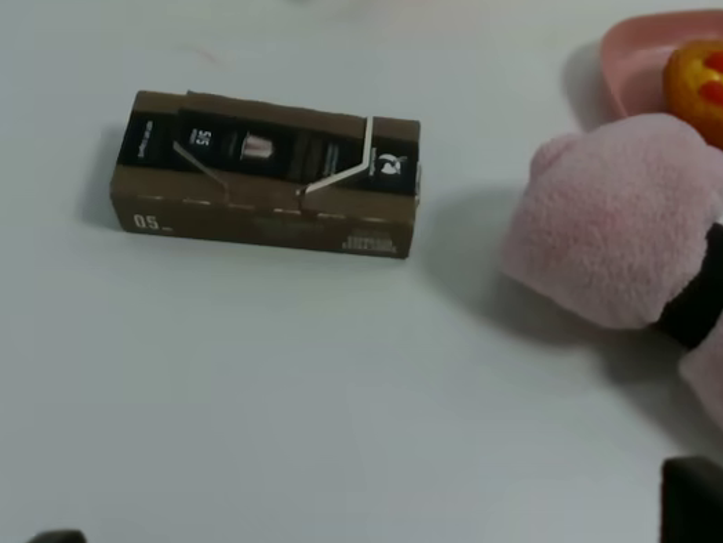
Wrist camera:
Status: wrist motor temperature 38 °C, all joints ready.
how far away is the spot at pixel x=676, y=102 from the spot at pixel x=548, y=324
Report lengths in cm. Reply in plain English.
15.9 centimeters or so.

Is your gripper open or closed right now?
My gripper looks open, with its dark tips far apart at the bottom corners of the view.

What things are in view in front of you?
A brown box, a pink plush item with a black band, a pink tray or dish, and a yellow-orange object with red spots, on a pale surface

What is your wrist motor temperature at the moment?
38 °C

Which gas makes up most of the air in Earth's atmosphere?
Nitrogen

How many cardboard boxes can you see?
Just one

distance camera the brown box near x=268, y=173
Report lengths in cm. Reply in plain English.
Its depth is about 42.8 centimeters.

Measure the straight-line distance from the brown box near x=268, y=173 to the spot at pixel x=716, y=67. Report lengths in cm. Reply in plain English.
Looks like 27.1 centimeters.

